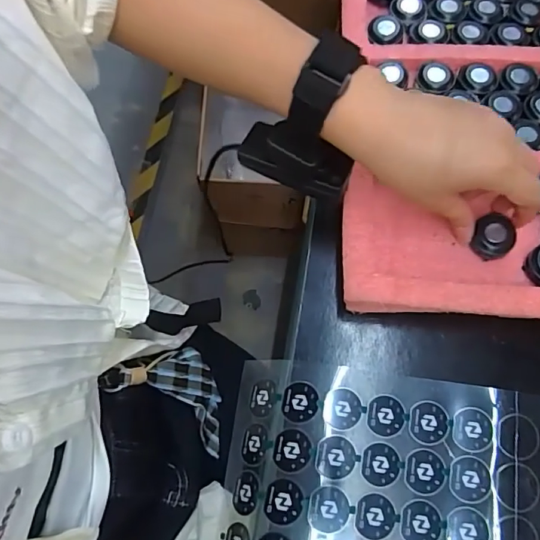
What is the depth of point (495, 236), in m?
0.292
